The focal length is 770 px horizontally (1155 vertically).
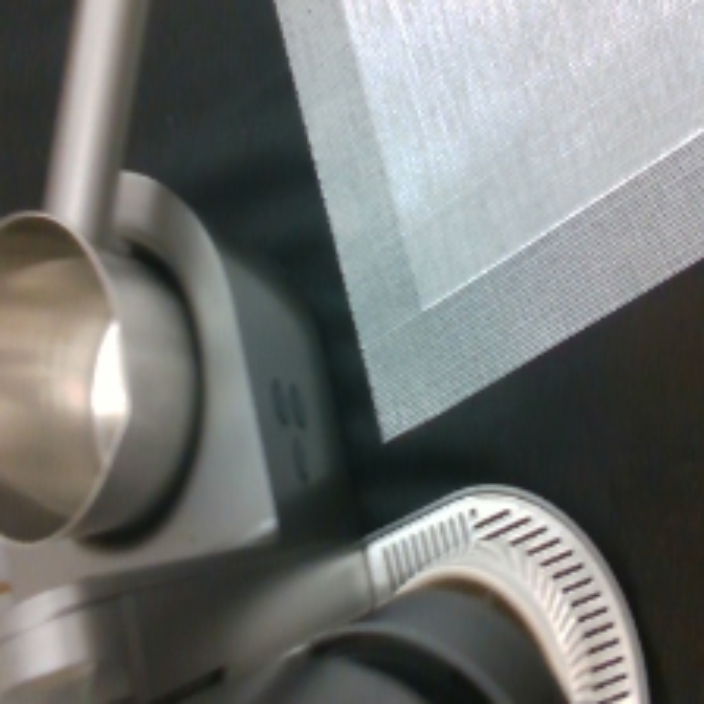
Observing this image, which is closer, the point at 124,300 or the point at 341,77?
the point at 124,300

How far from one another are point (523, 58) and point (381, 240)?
10.9cm

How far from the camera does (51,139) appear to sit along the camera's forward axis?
0.56 m

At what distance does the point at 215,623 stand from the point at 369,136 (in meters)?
0.27

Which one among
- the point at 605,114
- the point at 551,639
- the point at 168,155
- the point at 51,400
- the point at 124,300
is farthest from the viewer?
the point at 168,155

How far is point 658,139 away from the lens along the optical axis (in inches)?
16.83

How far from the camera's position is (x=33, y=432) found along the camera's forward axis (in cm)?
37.3

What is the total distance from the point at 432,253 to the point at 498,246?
0.04 meters

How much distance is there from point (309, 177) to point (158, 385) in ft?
0.62

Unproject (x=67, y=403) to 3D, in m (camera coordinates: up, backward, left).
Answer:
(-0.017, -0.393, 0.150)

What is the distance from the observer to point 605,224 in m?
0.43

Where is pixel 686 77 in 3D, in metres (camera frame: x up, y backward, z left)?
(0.100, -0.425, -0.176)

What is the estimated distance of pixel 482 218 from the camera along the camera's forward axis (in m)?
0.45

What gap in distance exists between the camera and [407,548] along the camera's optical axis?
42.9cm

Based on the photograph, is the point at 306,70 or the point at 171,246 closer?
the point at 171,246

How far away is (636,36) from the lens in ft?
1.43

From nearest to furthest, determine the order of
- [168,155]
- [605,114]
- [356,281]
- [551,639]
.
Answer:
[551,639] → [605,114] → [356,281] → [168,155]

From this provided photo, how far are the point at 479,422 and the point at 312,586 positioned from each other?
13.3cm

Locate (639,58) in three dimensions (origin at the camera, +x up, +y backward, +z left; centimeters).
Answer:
(10.9, -43.3, -15.3)

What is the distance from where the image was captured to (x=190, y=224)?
0.36 metres

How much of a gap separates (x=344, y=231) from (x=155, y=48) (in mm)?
165

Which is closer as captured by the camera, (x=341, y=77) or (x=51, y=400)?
(x=51, y=400)

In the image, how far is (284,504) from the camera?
1.139 feet
